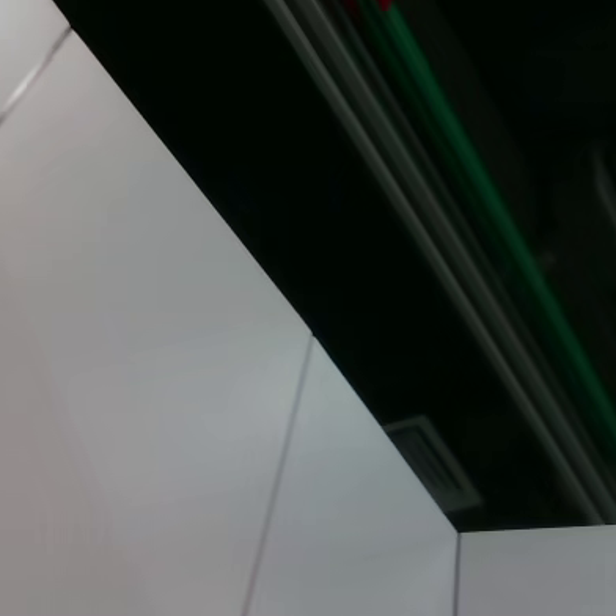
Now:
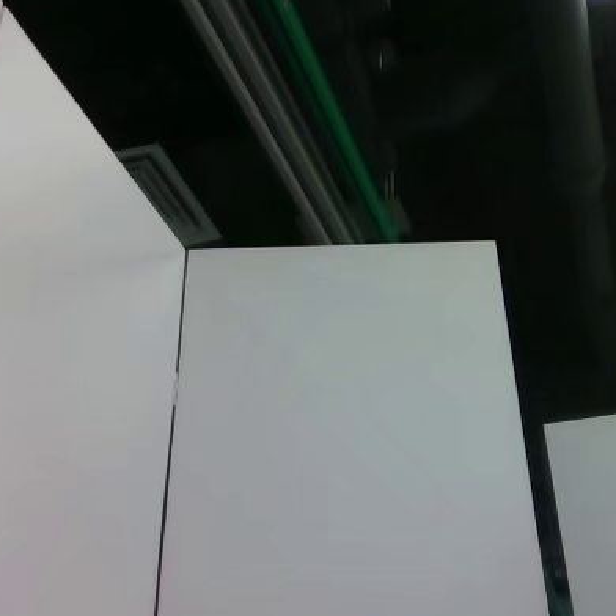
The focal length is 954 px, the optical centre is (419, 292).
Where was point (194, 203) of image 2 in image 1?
[457, 468]
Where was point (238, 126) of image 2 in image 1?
[496, 393]
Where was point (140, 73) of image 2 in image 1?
[408, 351]
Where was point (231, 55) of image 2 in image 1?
[489, 330]
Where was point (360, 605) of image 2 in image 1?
out of view
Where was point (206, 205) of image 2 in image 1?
[468, 469]
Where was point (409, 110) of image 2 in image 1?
out of view
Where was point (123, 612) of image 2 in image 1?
out of view
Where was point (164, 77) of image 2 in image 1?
[428, 354]
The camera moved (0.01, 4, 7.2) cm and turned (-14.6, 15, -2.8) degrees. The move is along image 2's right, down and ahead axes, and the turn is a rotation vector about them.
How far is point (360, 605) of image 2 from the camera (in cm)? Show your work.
In image 1: out of view, so can't triangulate
Depth ≈ 96.6 cm
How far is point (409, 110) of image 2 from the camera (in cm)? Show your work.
In image 1: out of view, so can't triangulate
Depth ≈ 305.4 cm
